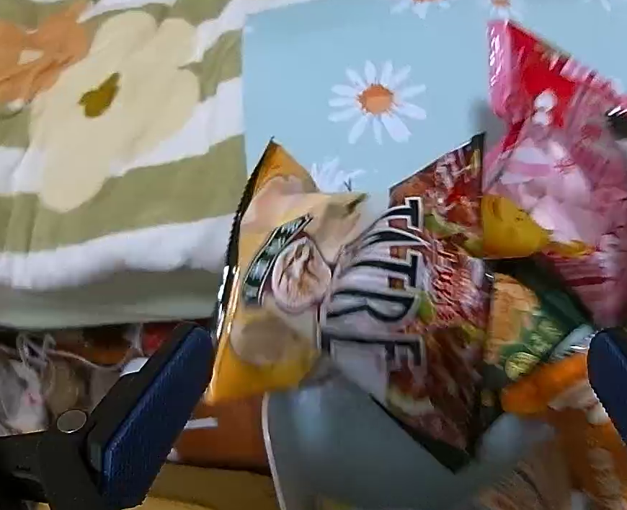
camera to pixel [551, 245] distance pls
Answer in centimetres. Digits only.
14.5
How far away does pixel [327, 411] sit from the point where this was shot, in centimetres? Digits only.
19.6
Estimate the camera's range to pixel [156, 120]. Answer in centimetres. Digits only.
45.6
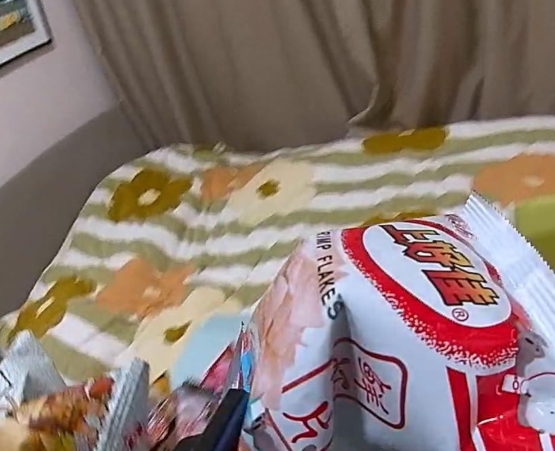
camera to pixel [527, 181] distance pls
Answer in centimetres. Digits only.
85.6
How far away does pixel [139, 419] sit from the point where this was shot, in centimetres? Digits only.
14.5
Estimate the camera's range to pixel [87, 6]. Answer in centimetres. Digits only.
149.4
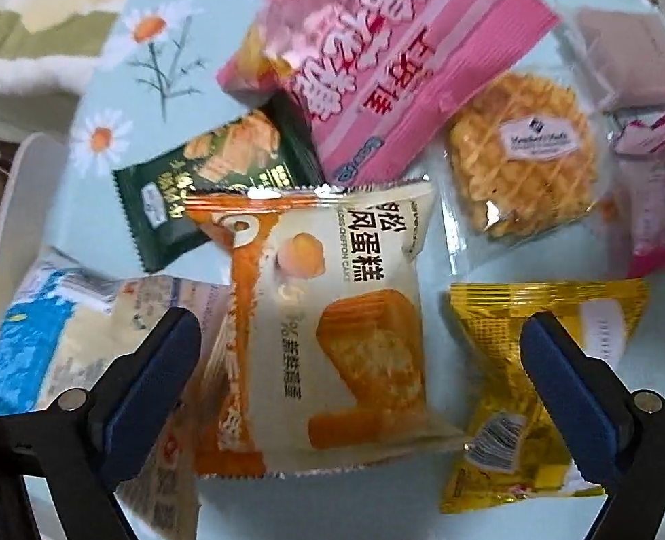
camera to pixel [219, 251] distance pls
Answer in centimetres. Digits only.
19.2
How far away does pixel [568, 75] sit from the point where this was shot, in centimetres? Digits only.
20.4
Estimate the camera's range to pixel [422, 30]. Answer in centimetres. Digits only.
12.7
